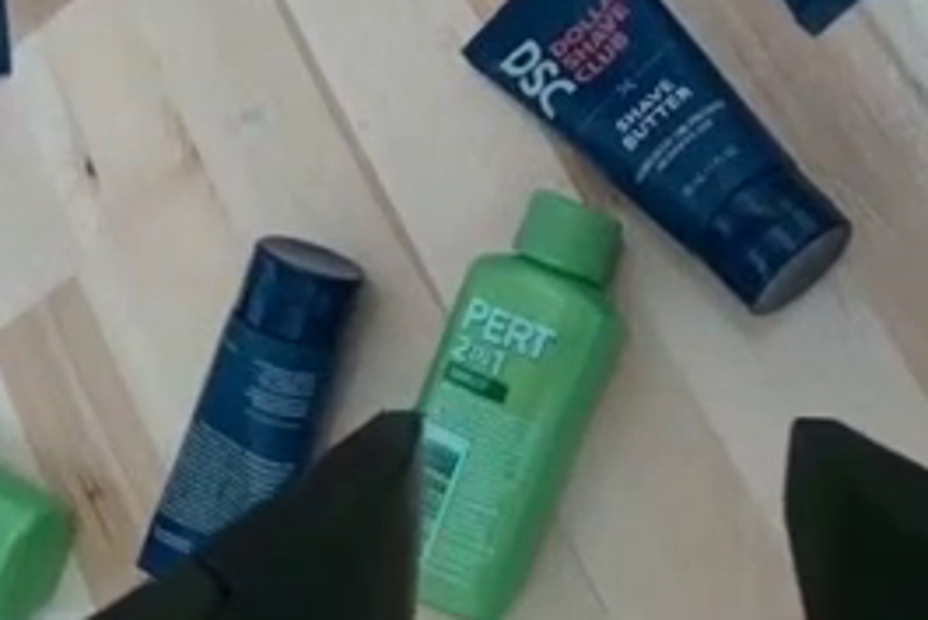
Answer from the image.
Reading the image from its top edge downward, does the green bottle at [506, 411] come before the navy tube?
Answer:
no
Suppose the image were accidentally flipped horizontally. Would the green bottle at [506, 411] then show up to the left or right of the navy tube?
Answer:
right
If this image were displayed mirrored, would the navy tube show up on the right or left half?
Answer:
left
